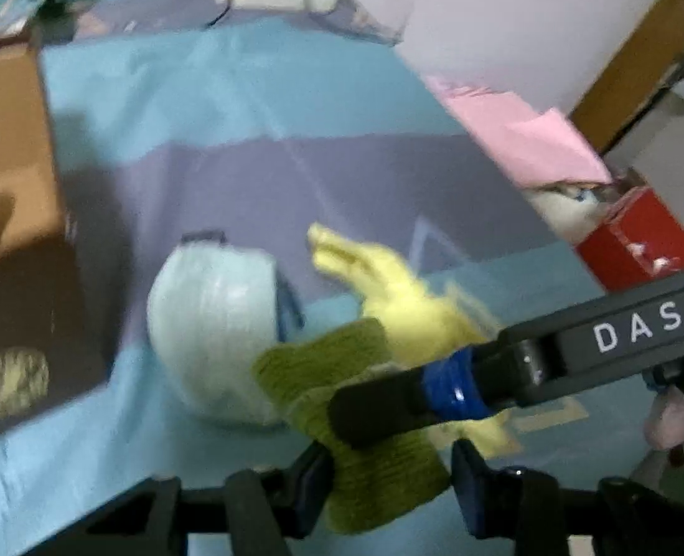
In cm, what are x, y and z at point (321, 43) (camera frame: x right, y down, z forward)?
(-3.3, -29.2, 52.5)

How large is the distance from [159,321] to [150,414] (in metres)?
0.045

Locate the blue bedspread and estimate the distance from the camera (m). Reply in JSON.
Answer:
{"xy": [245, 103], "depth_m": 0.396}

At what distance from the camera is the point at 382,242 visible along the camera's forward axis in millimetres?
335

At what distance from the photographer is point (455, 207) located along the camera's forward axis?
1.292ft

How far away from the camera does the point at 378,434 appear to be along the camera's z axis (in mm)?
136

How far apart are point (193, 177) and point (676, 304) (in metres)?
0.308

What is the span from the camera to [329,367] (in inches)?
6.31

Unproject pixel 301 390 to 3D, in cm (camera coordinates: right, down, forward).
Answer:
(-1.4, 3.9, 15.8)

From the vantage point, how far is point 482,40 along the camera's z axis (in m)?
0.910

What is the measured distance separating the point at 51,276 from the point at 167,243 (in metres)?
0.137

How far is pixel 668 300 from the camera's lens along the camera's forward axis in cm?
7.8

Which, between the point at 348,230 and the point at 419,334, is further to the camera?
the point at 348,230

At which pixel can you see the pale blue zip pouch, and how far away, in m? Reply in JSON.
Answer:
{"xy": [221, 320], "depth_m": 0.243}

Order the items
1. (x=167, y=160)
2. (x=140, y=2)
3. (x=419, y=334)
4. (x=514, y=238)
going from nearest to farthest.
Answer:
(x=419, y=334) → (x=167, y=160) → (x=514, y=238) → (x=140, y=2)

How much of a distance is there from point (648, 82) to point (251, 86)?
135.1 centimetres

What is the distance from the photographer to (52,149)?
0.152m

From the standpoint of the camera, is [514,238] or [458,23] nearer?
[514,238]

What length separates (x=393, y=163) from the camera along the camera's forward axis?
405mm
